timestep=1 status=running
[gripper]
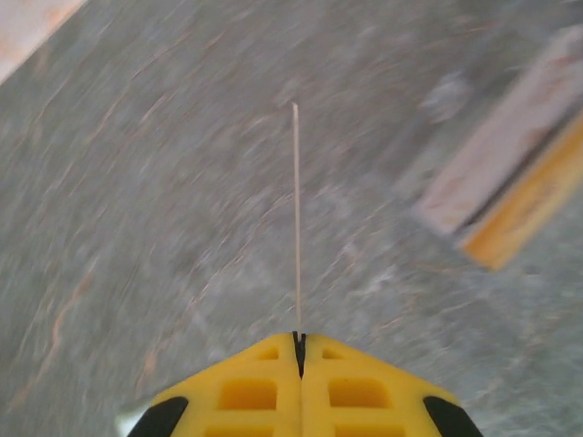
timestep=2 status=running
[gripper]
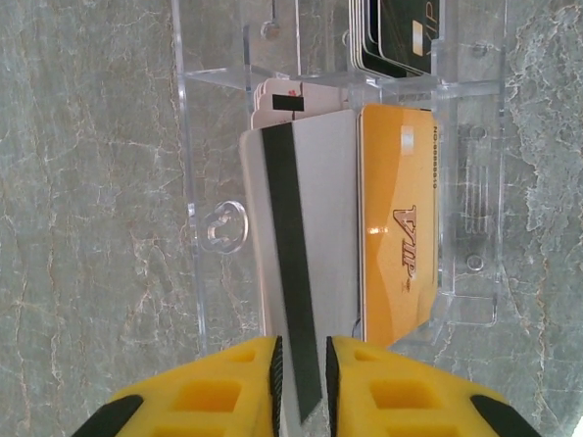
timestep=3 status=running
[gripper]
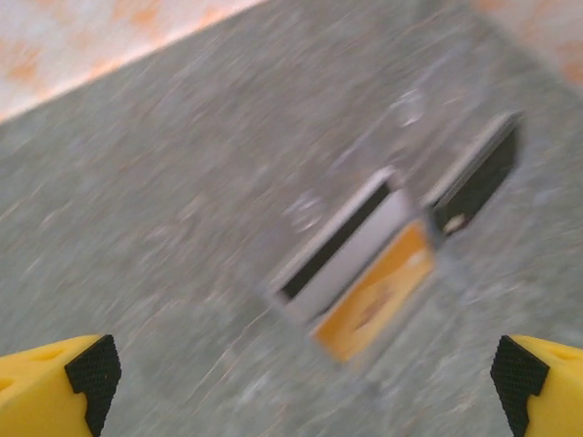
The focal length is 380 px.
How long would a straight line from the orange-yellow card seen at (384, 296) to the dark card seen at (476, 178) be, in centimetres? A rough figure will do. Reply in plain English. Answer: Straight-line distance, the orange-yellow card seen at (384, 296) to the dark card seen at (476, 178): 9 centimetres.
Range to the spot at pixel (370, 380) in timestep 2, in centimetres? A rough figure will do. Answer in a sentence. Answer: Judging by eye, the spot at pixel (370, 380) in timestep 2 is 7 centimetres from the camera.
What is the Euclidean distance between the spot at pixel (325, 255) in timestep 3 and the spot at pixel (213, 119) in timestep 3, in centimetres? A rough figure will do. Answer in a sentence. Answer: From the spot at pixel (325, 255) in timestep 3 to the spot at pixel (213, 119) in timestep 3 it is 23 centimetres.
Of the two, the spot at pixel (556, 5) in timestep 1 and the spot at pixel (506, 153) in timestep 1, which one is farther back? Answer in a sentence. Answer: Of the two, the spot at pixel (556, 5) in timestep 1 and the spot at pixel (506, 153) in timestep 1, the farther is the spot at pixel (556, 5) in timestep 1.
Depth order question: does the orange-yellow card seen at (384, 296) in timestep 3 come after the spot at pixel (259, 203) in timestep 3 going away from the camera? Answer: no
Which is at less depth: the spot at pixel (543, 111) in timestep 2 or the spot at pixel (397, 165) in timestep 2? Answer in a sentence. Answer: For the spot at pixel (543, 111) in timestep 2 versus the spot at pixel (397, 165) in timestep 2, closer to the camera is the spot at pixel (397, 165) in timestep 2.
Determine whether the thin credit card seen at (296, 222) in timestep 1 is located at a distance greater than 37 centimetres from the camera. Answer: no
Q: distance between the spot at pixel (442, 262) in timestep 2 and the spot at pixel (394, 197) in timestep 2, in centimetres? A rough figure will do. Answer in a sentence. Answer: Going straight from the spot at pixel (442, 262) in timestep 2 to the spot at pixel (394, 197) in timestep 2 covers 8 centimetres.
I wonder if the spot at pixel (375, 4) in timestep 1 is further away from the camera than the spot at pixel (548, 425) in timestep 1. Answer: yes
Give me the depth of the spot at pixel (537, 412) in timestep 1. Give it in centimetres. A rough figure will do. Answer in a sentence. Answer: The camera is separated from the spot at pixel (537, 412) in timestep 1 by 22 centimetres.
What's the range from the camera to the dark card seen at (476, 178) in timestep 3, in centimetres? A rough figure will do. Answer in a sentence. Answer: In camera coordinates, the dark card seen at (476, 178) in timestep 3 has a depth of 23 centimetres.
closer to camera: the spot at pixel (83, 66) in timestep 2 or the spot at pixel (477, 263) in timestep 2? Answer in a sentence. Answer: Between the spot at pixel (83, 66) in timestep 2 and the spot at pixel (477, 263) in timestep 2, the one that comes first in depth is the spot at pixel (477, 263) in timestep 2.
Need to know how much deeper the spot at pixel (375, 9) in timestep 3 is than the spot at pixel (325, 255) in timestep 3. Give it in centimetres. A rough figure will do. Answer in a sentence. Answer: Relative to the camera, the spot at pixel (375, 9) in timestep 3 is deeper than the spot at pixel (325, 255) in timestep 3 by 21 centimetres.
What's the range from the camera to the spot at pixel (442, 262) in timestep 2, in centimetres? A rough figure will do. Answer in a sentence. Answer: The spot at pixel (442, 262) in timestep 2 sits 19 centimetres from the camera.
